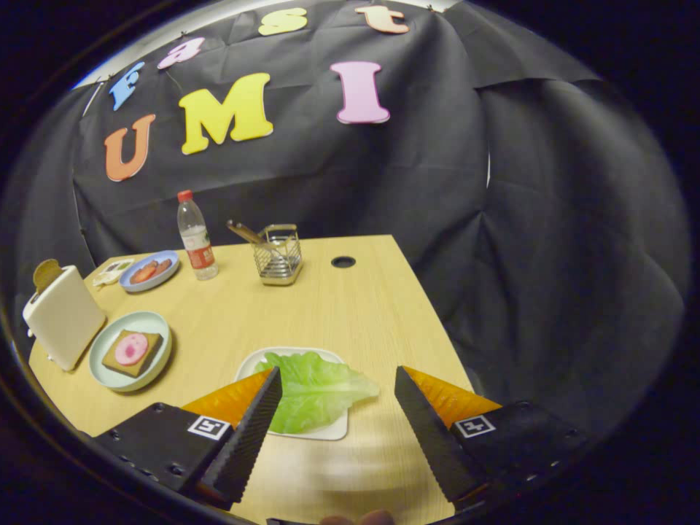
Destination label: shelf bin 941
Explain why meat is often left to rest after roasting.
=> Resting lets the juices settle back through the meat, so less runs out when it is cut.
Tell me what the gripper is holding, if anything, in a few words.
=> Nothing that can be seen.
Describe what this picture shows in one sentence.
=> A gripper is open over a light wooden table set with food, dishes, a toaster and a bottle, in front of a black cloth backdrop with colourful letters.
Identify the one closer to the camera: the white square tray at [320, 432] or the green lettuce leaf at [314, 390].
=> The white square tray.
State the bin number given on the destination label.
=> The bin number is 941.
